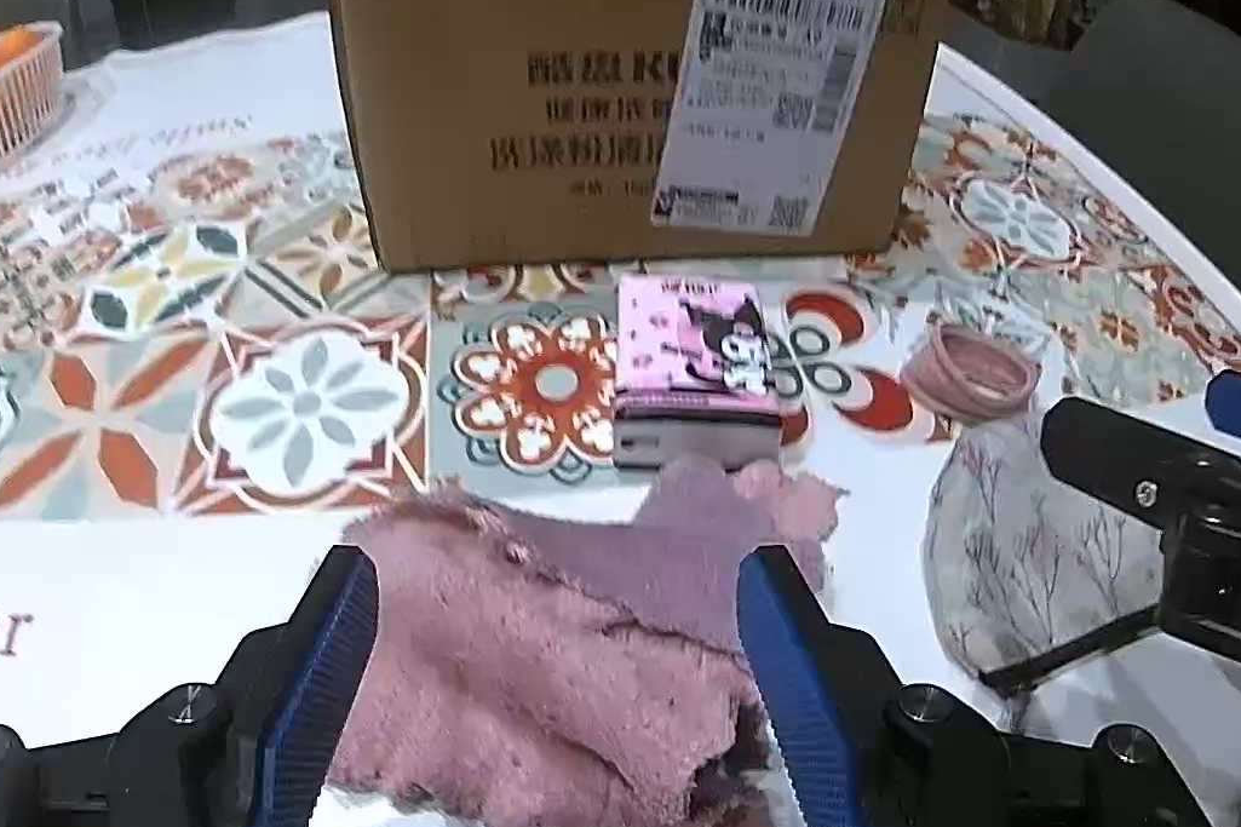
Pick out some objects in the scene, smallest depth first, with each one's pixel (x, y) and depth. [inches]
white patterned pouch: [1029, 576], 7.1 in
pink Kuromi box: [694, 375], 8.8 in
pink tape roll: [964, 373], 10.0 in
gray chair: [1032, 70], 73.5 in

